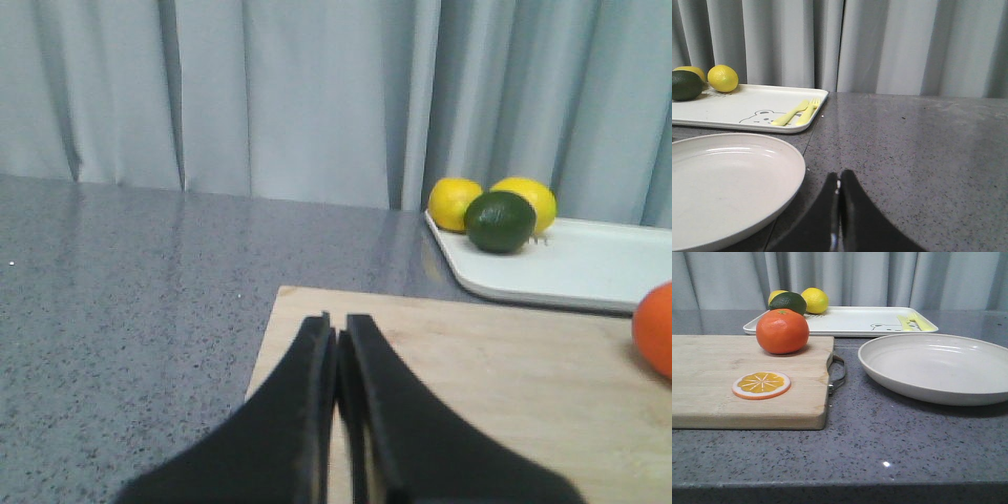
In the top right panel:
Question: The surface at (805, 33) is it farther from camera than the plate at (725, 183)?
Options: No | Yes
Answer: Yes

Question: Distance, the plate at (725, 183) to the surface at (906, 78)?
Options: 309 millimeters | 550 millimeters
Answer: 550 millimeters

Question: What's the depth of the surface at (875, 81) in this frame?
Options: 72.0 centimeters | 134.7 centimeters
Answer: 72.0 centimeters

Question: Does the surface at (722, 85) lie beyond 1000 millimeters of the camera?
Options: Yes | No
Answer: No

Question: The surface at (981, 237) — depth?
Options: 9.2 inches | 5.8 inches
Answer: 9.2 inches

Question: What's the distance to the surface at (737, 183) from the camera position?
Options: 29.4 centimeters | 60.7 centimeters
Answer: 29.4 centimeters

